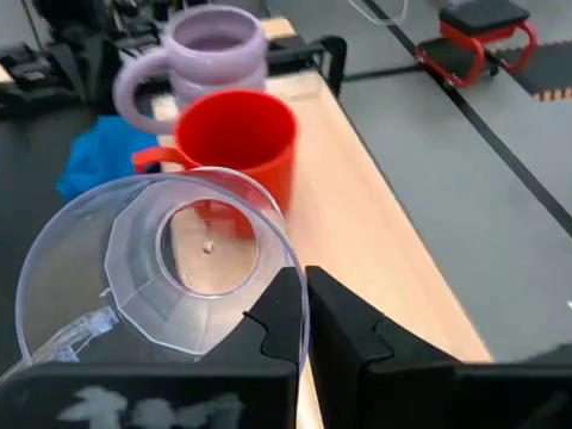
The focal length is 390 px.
Quick one: depth of the red mug at column 236, row 141? Answer in a sentence. Answer: The red mug at column 236, row 141 sits 30.9 centimeters from the camera.
camera distance: the surface at column 231, row 385 less than the surface at column 107, row 67? Answer yes or no. Answer: Yes.
Tell me the distance from the viewpoint to the surface at column 430, row 91. Answer in a sentence. Answer: Looking through the camera, the surface at column 430, row 91 is about 213.3 centimeters away.
